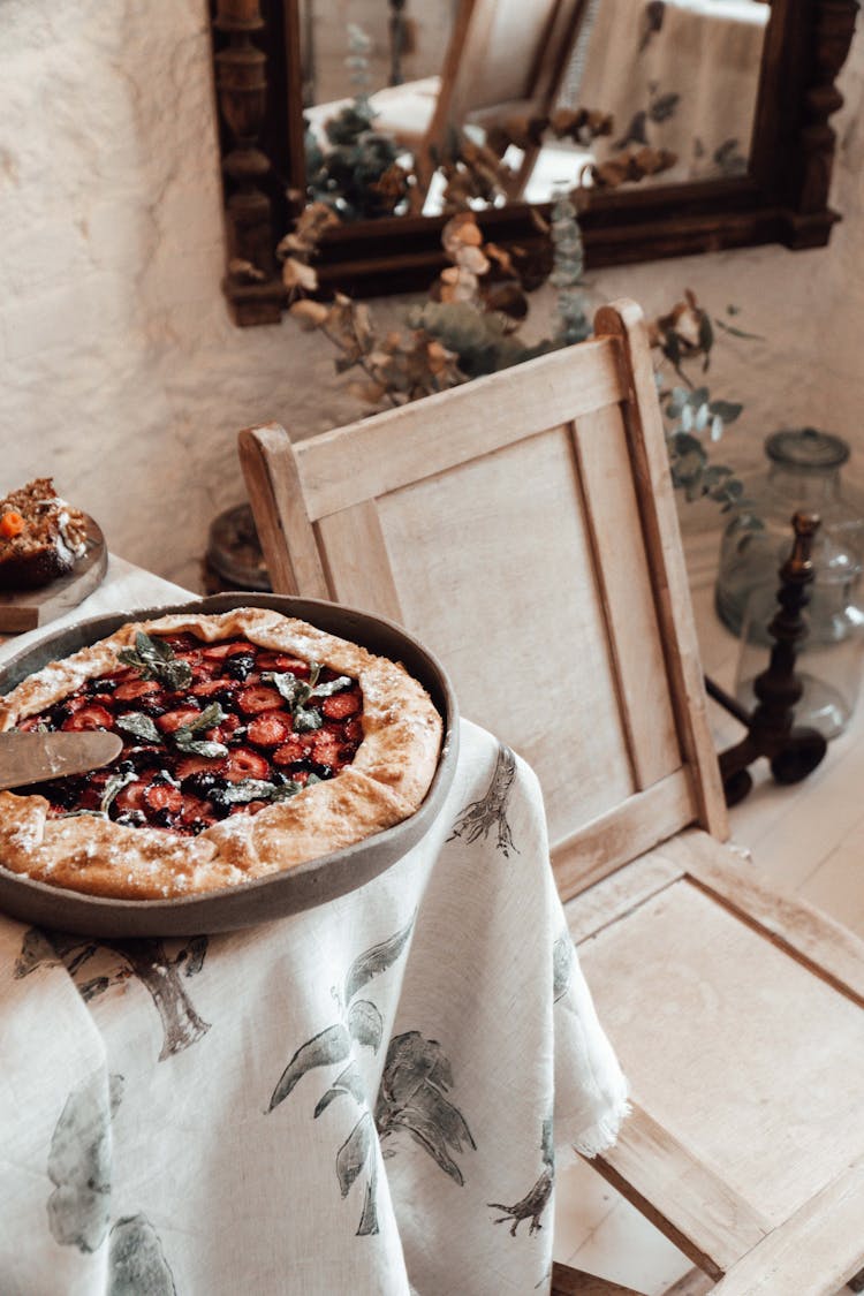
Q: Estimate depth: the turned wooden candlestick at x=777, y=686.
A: Around 216 cm
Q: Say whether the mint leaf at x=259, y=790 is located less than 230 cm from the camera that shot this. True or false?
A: True
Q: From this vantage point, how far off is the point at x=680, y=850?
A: Around 167 cm
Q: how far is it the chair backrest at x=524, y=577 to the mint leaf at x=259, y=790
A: Around 47 cm
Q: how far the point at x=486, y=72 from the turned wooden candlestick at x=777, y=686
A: Around 76 cm
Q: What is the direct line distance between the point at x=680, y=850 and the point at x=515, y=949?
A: Around 42 cm
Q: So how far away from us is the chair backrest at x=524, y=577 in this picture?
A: Around 155 cm
